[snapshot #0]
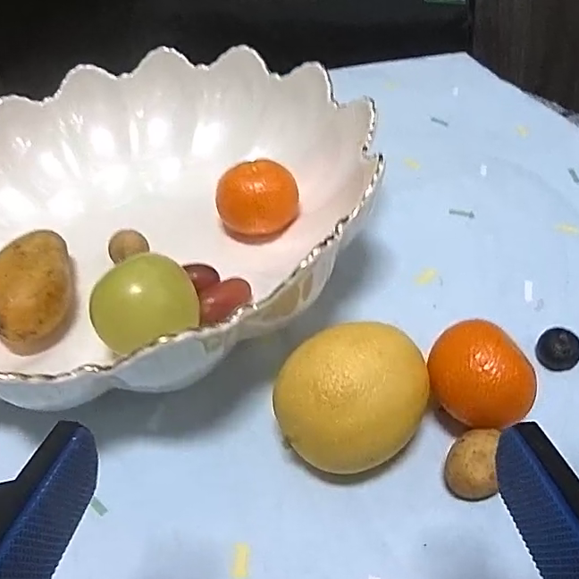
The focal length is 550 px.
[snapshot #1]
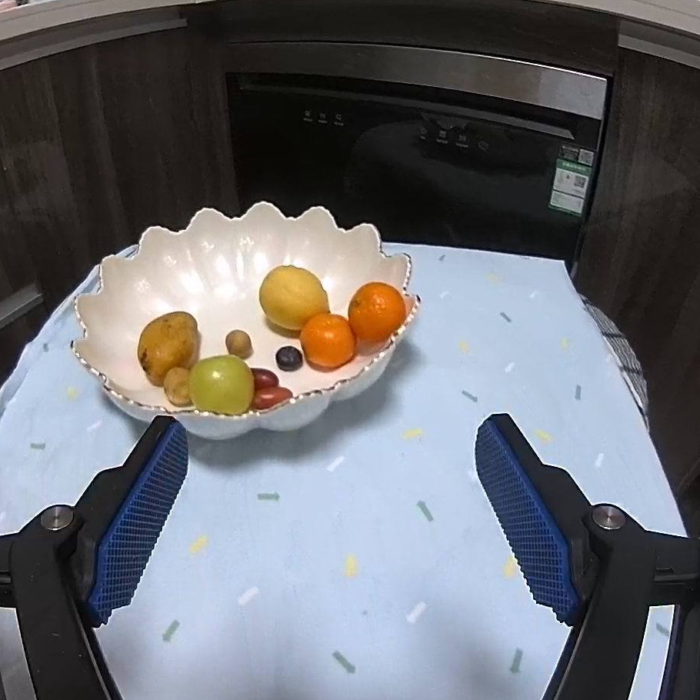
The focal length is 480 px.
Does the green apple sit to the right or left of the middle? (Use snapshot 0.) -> left
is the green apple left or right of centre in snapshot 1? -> left
